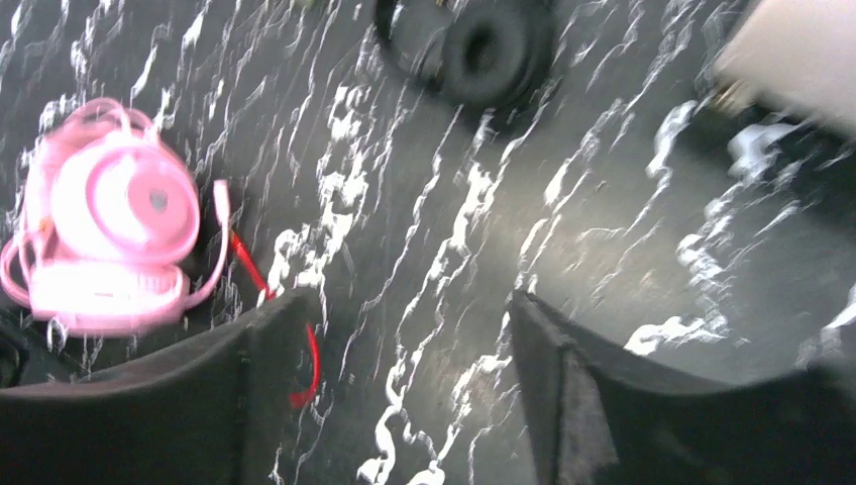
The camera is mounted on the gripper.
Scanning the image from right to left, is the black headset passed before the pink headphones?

Yes

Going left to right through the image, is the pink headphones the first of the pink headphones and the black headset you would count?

Yes

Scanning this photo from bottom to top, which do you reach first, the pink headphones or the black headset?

The pink headphones

